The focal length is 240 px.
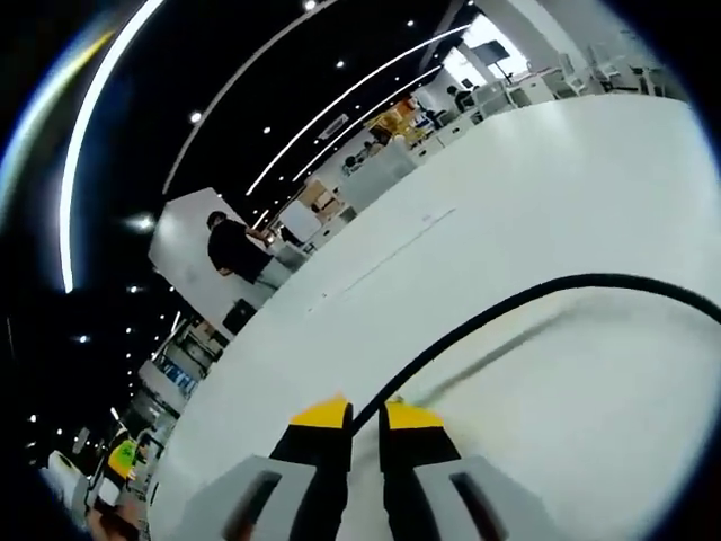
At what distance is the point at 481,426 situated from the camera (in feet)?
0.258

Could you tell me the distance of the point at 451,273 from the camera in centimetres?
17.9

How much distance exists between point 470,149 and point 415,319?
48.7cm

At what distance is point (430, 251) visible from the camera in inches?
9.14

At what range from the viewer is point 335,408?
0.093m

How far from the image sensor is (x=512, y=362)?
90 mm

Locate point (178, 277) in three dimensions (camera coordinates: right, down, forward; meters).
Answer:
(-2.494, -0.115, 2.493)

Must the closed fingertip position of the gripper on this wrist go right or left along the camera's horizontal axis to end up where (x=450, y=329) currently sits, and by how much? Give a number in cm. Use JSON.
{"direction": "right", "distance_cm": 4.1}

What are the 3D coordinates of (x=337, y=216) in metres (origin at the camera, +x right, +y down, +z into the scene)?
(-0.255, -0.668, 2.219)

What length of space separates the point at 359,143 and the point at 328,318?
5618 mm

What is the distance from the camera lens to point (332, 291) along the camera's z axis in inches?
14.83

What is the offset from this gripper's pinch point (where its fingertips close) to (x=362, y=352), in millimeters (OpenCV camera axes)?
(-13, -1, 64)

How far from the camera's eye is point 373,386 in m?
0.151

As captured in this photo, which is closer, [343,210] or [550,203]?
[550,203]

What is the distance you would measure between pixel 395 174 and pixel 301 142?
4.282m

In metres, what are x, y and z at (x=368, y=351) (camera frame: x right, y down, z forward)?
(0.004, 0.052, 0.185)

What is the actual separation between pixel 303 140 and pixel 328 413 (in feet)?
18.044

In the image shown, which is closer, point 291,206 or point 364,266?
point 364,266

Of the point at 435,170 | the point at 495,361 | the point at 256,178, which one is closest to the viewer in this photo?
the point at 495,361

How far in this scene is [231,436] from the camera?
0.830 ft

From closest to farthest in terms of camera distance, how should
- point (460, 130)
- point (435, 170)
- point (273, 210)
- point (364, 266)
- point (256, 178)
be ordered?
point (364, 266), point (435, 170), point (460, 130), point (256, 178), point (273, 210)

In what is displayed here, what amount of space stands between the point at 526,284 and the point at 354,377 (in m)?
0.136

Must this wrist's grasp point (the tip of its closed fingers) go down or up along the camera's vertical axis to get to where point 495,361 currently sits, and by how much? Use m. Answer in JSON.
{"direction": "up", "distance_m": 0.019}

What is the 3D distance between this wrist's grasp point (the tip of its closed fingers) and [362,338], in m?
0.081

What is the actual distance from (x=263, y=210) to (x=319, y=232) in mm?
3585

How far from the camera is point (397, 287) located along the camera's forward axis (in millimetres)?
230
